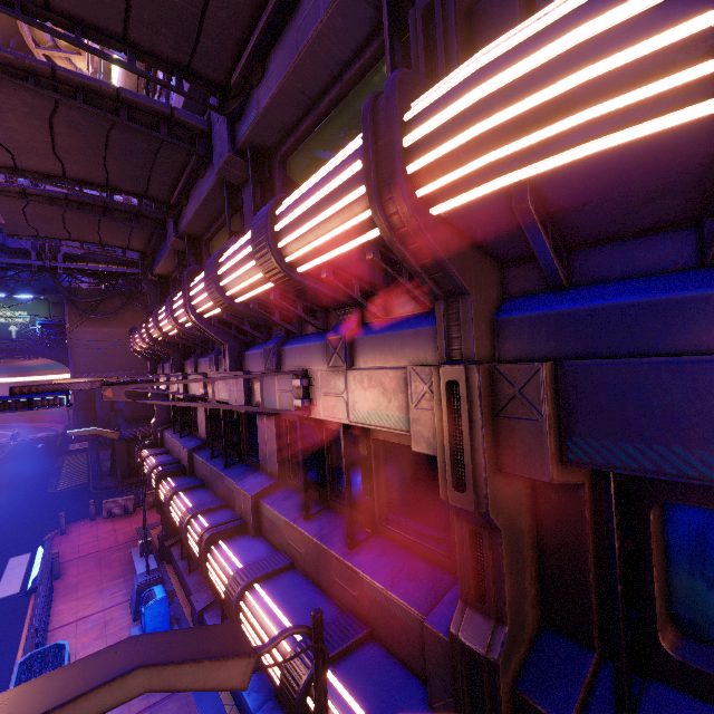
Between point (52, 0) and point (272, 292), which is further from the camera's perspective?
point (52, 0)

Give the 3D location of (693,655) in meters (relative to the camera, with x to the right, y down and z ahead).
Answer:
(2.20, 1.96, 2.34)

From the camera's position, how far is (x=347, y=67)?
184 inches

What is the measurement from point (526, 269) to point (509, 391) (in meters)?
0.95

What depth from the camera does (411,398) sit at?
10.3 feet

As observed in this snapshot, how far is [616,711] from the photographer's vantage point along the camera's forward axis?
2305 mm

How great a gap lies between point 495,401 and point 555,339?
0.56 metres

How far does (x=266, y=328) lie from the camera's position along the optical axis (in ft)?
19.9

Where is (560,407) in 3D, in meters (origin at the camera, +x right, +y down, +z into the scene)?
(1.29, 0.32, 2.26)

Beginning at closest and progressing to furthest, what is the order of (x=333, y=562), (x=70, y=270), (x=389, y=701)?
(x=389, y=701), (x=333, y=562), (x=70, y=270)

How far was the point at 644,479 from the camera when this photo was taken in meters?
2.41

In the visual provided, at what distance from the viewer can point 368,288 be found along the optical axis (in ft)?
11.8

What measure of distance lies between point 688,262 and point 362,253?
2.12 m

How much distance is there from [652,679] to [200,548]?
6.34m

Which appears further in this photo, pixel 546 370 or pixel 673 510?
pixel 673 510

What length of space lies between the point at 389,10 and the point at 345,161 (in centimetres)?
229

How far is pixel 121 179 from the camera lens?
29.2ft

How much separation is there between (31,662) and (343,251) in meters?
13.0

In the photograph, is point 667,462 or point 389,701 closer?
point 667,462

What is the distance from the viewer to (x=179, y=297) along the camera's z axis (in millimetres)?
7043

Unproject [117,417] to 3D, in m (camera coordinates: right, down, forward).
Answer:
(-32.53, 8.27, 48.53)

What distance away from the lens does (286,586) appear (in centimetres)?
497

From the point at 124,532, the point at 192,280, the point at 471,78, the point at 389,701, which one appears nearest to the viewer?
the point at 471,78
